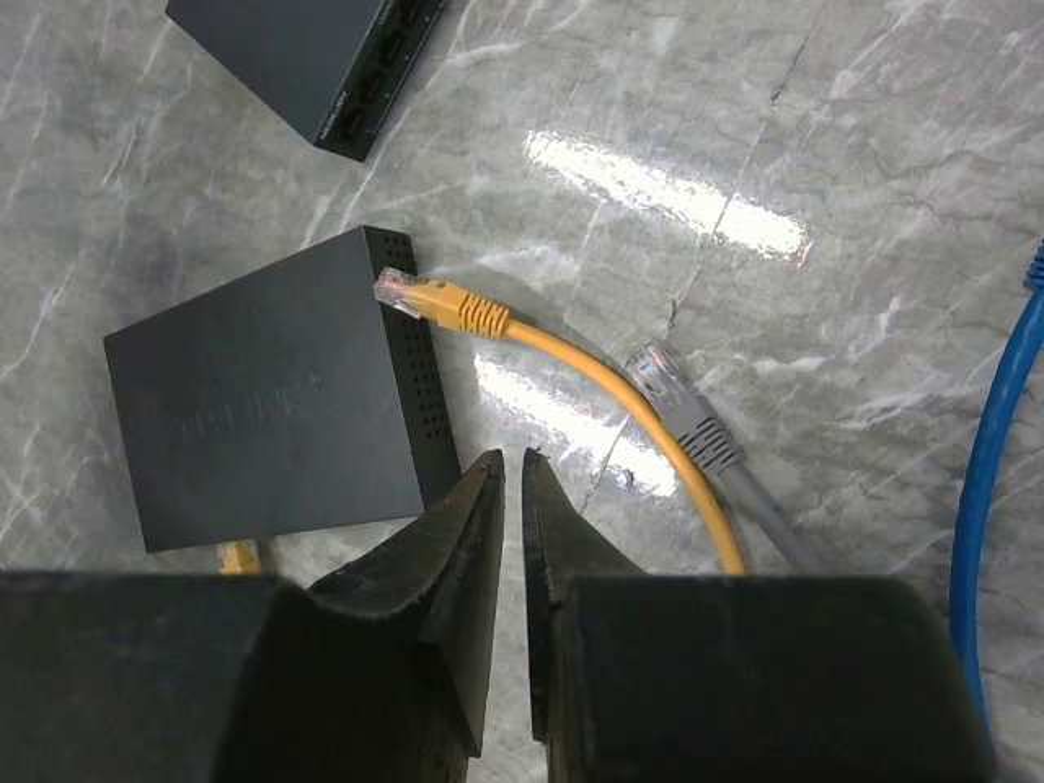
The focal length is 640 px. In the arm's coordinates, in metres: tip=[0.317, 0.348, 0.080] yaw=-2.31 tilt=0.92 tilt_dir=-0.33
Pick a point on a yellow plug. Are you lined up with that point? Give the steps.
Yellow plug: at (451, 305)
Where the gripper would land, going straight down: (614, 435)
Gap right in the picture ≈ -0.043 m
Gap up in the picture ≈ 0.041 m
Picture right, in the arm's axes = (cos(yaw), sin(yaw)) = (cos(-2.31), sin(-2.31)) = (-0.674, -0.739)
Picture up, in the arm's axes = (-sin(yaw), cos(yaw)) = (0.739, -0.674)
Move = gap right × picture right + gap up × picture up = -0.043 × (-0.674, -0.739) + 0.041 × (0.739, -0.674) = (0.059, 0.004) m
Goal = tip + move = (0.317, 0.348) + (0.059, 0.004) = (0.376, 0.352) m
Length of the move = √(0.059² + 0.004²) = 0.059 m
Lined up (within 0.02 m)? 0.059 ≥ 0.02, so no
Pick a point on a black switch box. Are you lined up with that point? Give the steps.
Black switch box: at (281, 406)
Where the gripper would land, going straight down: (614, 435)
Gap right in the picture ≈ -0.119 m
Gap up in the picture ≈ 0.007 m
Picture right, in the arm's axes = (cos(yaw), sin(yaw)) = (cos(-2.31), sin(-2.31)) = (-0.674, -0.739)
Picture up, in the arm's axes = (-sin(yaw), cos(yaw)) = (0.739, -0.674)
Move = gap right × picture right + gap up × picture up = -0.119 × (-0.674, -0.739) + 0.007 × (0.739, -0.674) = (0.085, 0.083) m
Goal = tip + move = (0.317, 0.348) + (0.085, 0.083) = (0.402, 0.431) m
Length of the move = √(0.085² + 0.083²) = 0.119 m
Lined up (within 0.02 m)? 0.119 ≥ 0.02, so no
